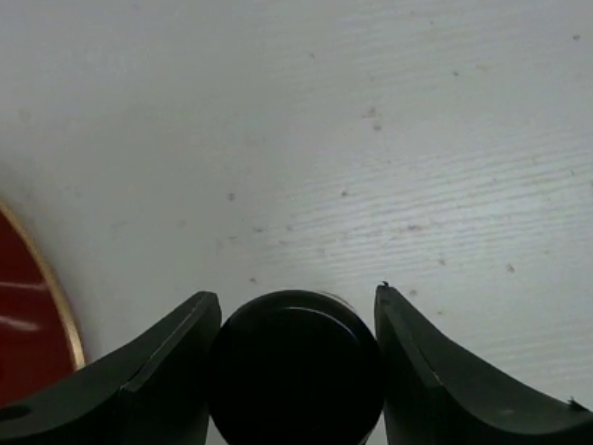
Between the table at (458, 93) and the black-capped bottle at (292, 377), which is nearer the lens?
The black-capped bottle

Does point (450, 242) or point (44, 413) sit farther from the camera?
Point (450, 242)

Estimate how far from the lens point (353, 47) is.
11.0 in

